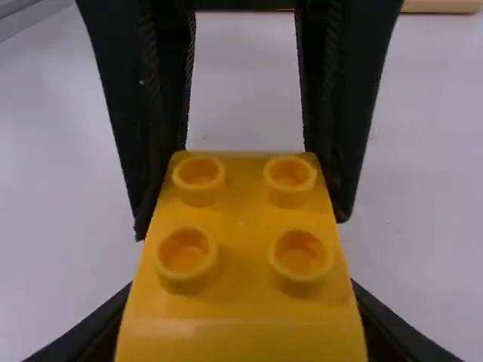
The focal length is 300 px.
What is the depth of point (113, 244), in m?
0.124
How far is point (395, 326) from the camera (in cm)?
6.1
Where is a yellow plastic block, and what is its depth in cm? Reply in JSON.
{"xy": [242, 279], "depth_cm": 4.9}
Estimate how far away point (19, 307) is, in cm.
10.6
